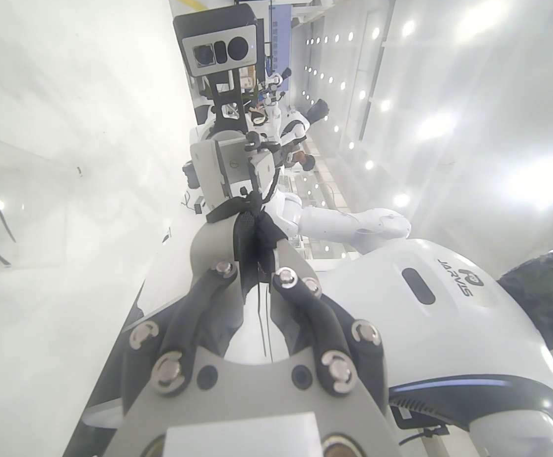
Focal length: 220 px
Query: Does the spot at (x=30, y=393) or the spot at (x=281, y=308) sit farther from the camera?
Result: spot at (x=30, y=393)
Query: The spot at (x=281, y=308) to the spot at (x=30, y=393), how far in centimetres? Digits only.
Result: 28.0
Query: I want to know how far the spot at (x=445, y=55) is from the camera. [centimetres] Digits only.
Result: 373.9
